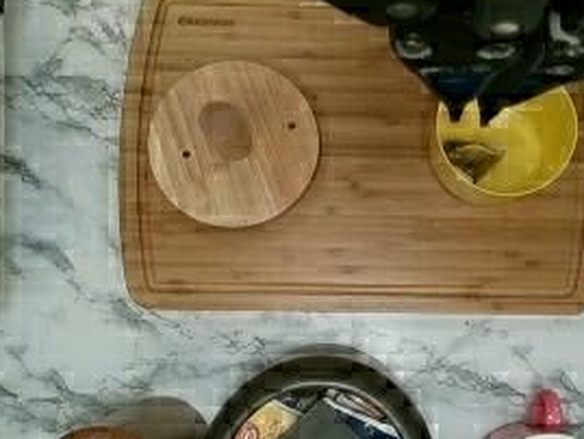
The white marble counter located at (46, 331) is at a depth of 605 mm.
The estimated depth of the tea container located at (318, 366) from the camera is 455 mm.
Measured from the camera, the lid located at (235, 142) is 520 mm away.
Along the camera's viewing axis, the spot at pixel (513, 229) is 568 mm out.
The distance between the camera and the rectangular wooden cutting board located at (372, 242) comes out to 576 mm.
